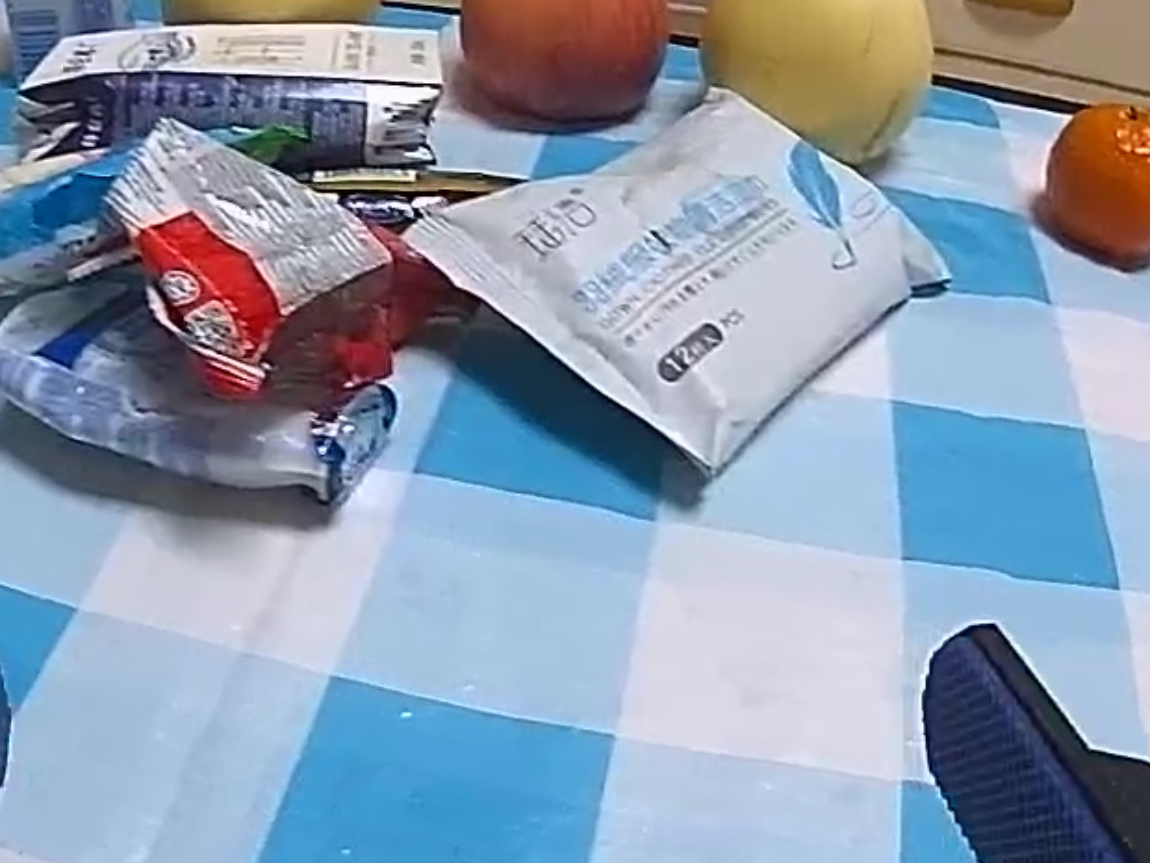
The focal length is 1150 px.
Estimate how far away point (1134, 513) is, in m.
0.246
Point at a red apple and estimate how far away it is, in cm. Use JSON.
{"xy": [566, 15], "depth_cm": 36.0}
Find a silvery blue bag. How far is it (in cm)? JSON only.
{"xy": [173, 411], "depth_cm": 23.1}
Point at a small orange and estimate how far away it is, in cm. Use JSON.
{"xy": [1119, 182], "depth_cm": 32.0}
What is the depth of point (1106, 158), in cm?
32.2
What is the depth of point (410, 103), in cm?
32.5
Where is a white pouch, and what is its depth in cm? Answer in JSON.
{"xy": [702, 271], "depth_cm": 27.3}
